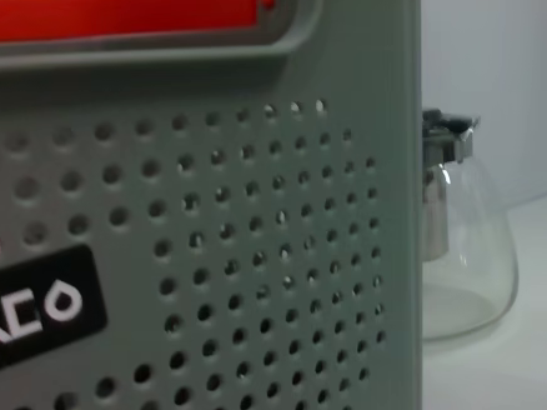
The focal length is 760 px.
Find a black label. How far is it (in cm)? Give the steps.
Pixel: (34, 306)
Endpoints: (15, 267), (44, 351)
Span in pixels = sqrt((44 - 15)^2 + (351 - 267)^2) = 89 px
Actual span: about 2.1 cm
Distance = focal length * actual span / span in pixels = 760 * 2.1 / 89 = 17.9 cm
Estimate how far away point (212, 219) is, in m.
0.207
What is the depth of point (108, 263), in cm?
18.6
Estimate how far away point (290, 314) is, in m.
0.236
